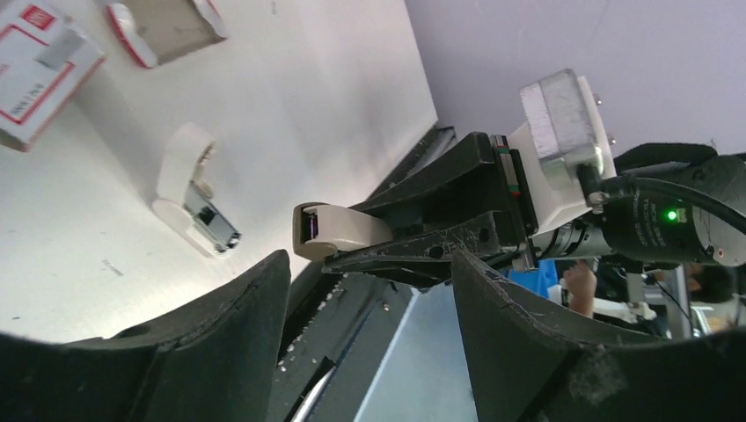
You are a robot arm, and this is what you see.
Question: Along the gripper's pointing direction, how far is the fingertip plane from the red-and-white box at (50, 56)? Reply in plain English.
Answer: 93mm.

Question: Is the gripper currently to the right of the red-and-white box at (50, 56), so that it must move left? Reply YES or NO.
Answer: YES.

